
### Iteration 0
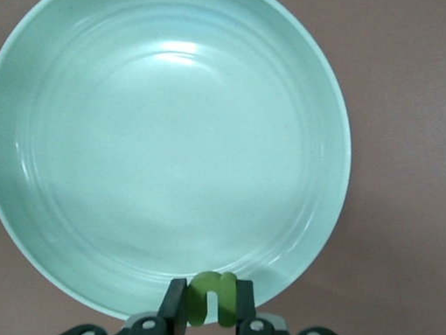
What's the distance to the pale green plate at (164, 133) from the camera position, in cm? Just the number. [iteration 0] 20.2

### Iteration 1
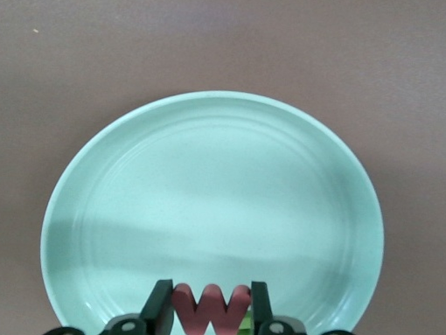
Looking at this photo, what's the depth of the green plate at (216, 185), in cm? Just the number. 20.7

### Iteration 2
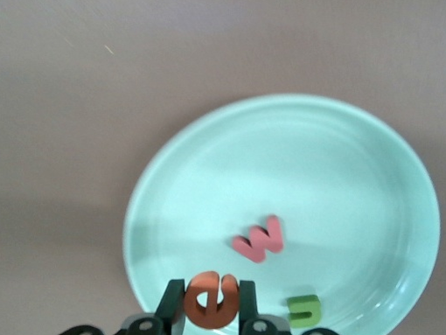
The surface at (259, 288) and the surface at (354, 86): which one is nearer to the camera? surface at (354, 86)
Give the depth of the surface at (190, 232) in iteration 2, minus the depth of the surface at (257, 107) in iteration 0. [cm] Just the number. 3.4
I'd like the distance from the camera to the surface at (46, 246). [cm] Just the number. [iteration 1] 18.7
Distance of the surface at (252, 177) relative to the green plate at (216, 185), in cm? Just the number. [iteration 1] 2.2
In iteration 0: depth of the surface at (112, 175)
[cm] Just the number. 20.8
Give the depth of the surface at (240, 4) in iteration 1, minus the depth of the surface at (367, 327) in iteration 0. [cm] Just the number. -3.3
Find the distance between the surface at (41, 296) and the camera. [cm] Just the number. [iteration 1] 22.5
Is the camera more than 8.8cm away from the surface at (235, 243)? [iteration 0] yep
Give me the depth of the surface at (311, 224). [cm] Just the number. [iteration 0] 19.3
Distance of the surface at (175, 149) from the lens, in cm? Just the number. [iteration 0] 20.4
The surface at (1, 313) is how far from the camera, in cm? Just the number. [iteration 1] 22.6
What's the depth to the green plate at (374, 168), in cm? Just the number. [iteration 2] 21.2
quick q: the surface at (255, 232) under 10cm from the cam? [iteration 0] nope
